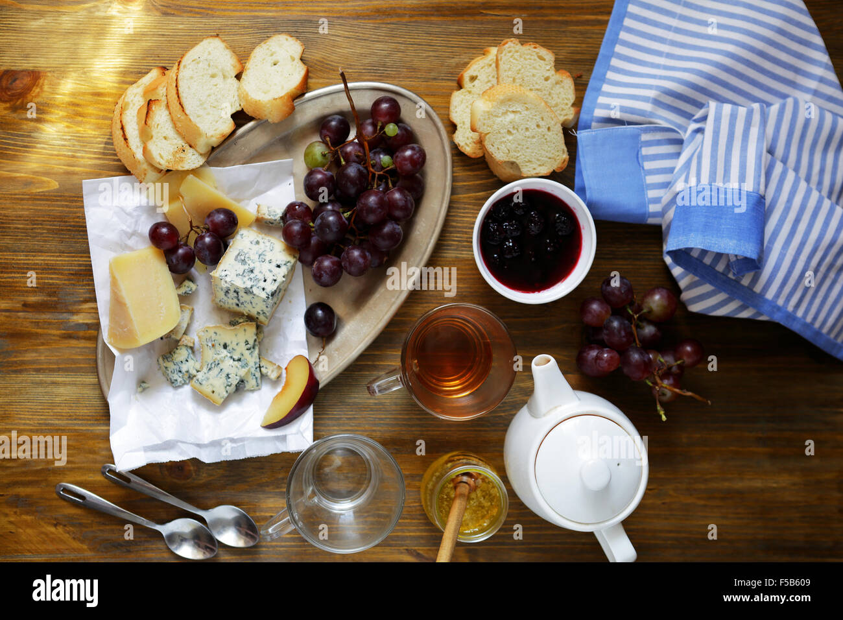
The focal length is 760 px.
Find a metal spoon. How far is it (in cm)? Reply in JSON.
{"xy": [172, 532], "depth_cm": 63.2}
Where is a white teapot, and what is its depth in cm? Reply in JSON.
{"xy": [576, 460], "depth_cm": 52.9}
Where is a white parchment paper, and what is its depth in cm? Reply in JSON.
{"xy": [185, 407], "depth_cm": 62.3}
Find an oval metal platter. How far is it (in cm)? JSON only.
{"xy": [418, 233], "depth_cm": 62.8}
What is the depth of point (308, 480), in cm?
60.0
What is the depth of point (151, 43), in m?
0.646
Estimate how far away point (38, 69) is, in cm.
64.8
